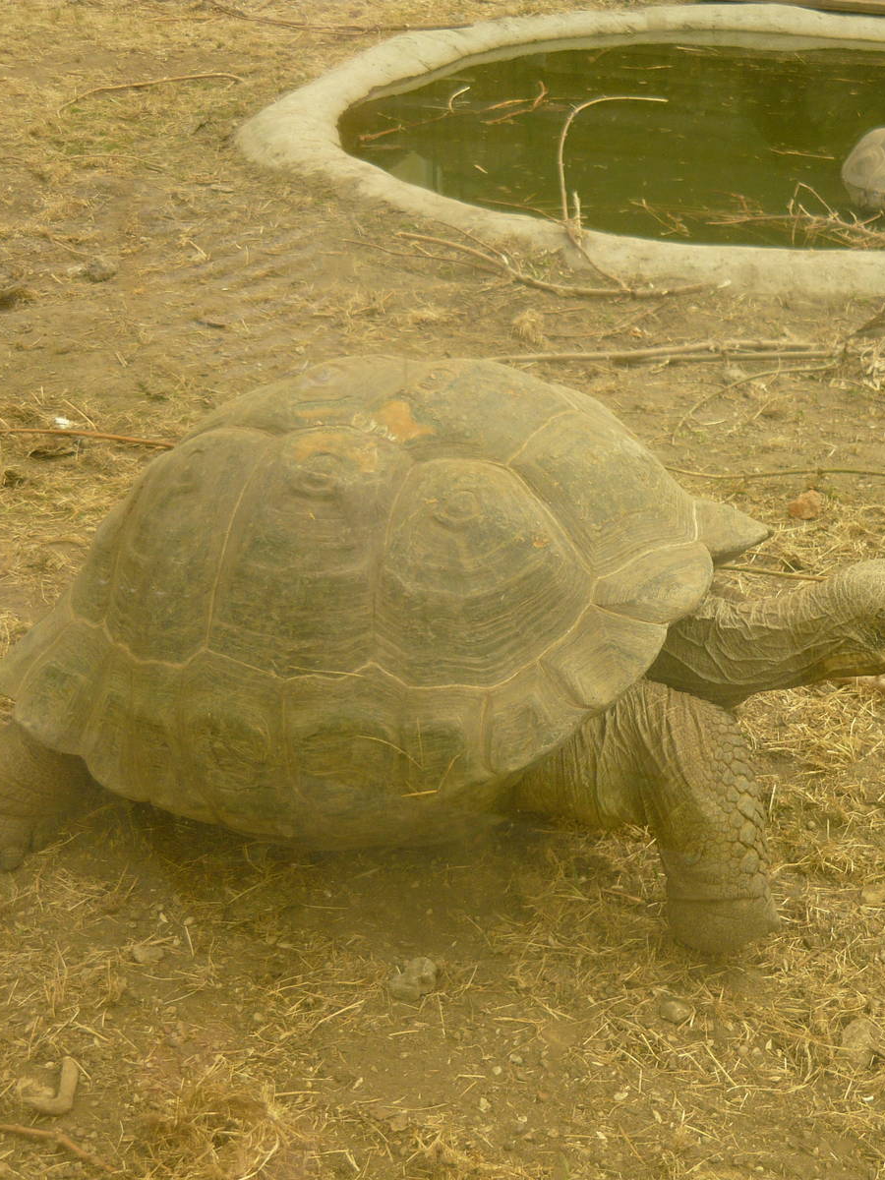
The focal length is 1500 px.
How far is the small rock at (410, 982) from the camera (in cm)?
185.2
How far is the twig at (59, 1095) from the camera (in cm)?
186.5
